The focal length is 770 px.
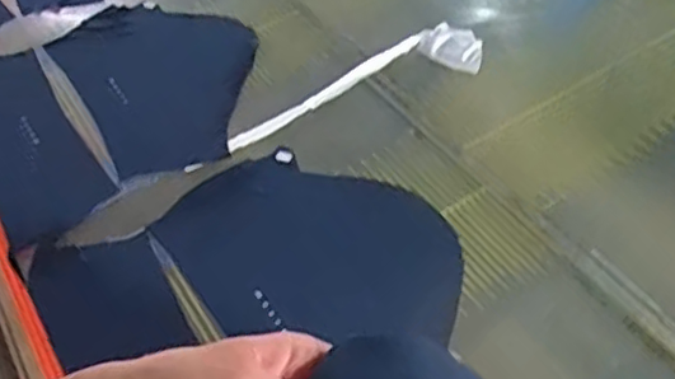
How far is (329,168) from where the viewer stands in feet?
3.567

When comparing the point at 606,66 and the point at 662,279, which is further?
the point at 606,66

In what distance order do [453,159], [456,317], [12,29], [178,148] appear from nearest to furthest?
1. [456,317]
2. [453,159]
3. [12,29]
4. [178,148]

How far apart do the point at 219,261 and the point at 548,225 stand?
1.424 feet

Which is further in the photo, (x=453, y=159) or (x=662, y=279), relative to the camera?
(x=453, y=159)

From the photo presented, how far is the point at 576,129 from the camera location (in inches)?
40.69

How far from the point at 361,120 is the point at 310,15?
23.9 centimetres

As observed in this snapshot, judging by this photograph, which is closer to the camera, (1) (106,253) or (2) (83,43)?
(1) (106,253)

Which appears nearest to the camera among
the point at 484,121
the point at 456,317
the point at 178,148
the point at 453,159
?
the point at 456,317

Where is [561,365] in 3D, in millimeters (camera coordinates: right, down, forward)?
(233, 183, 790)

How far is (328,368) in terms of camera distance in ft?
1.299

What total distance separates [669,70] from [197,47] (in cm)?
83.9

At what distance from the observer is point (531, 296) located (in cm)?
84.9

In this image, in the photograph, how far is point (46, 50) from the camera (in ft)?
4.345

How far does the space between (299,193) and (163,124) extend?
65.1cm

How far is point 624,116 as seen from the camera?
3.417 ft

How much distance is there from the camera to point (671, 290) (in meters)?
0.838

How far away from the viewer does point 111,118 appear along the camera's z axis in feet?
4.946

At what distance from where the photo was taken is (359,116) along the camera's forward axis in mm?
1143

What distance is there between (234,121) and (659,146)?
0.598 m

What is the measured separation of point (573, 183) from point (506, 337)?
0.249 metres

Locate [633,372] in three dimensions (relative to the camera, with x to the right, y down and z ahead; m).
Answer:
(0.303, 0.187, 0.773)

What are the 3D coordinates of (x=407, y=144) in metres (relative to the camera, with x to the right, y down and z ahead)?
(0.097, -0.063, 1.061)
